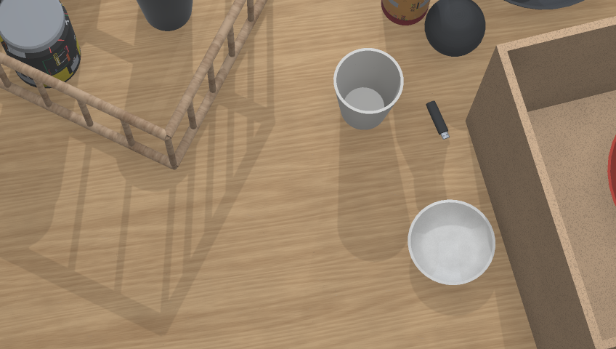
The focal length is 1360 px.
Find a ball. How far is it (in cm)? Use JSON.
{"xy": [455, 27], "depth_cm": 145.7}
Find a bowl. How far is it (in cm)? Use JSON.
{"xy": [451, 242], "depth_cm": 145.0}
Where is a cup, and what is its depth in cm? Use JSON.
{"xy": [367, 86], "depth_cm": 149.6}
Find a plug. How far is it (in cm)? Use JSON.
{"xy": [437, 119], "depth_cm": 148.5}
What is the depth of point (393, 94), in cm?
144.8
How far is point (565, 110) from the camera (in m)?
1.497
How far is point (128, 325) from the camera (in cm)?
142.1
